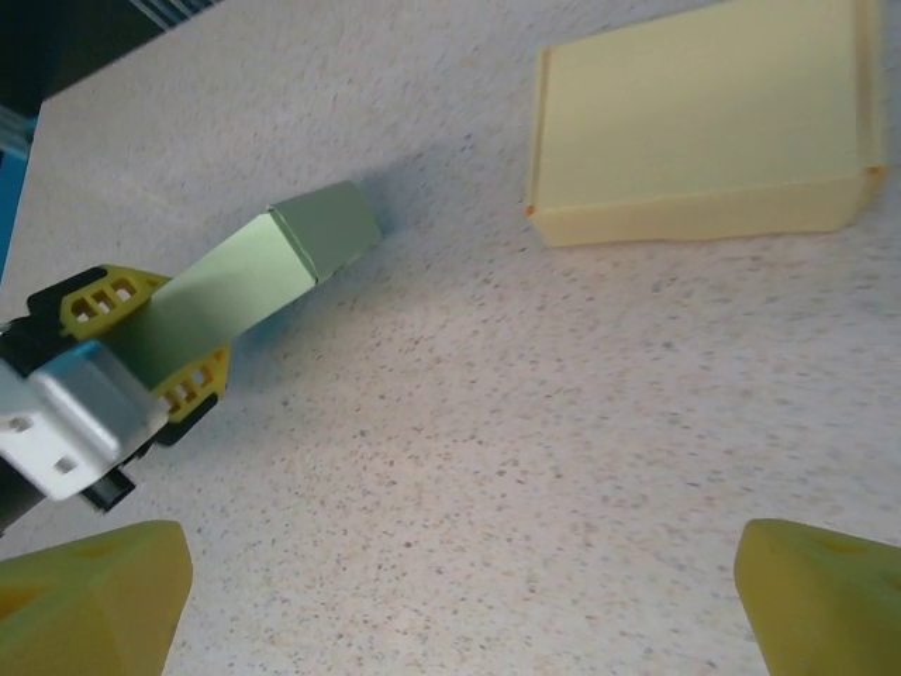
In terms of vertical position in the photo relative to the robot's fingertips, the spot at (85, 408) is further up.
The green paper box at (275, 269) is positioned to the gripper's left.
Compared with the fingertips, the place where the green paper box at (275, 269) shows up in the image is higher.
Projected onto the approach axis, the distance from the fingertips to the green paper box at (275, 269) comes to 0.183 m.
